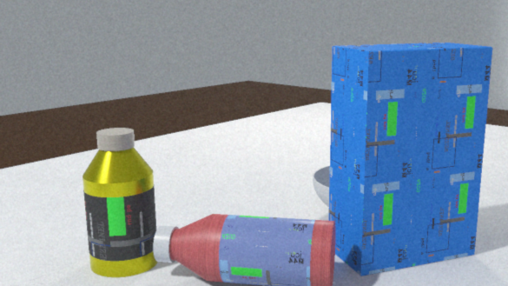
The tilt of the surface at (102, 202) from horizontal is 90°.
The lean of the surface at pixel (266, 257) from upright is 13°.
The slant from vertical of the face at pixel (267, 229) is 61°.
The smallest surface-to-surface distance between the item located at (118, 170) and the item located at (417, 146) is 15.6 cm.
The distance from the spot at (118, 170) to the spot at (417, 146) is 24.4 cm.
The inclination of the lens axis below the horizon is 13°.
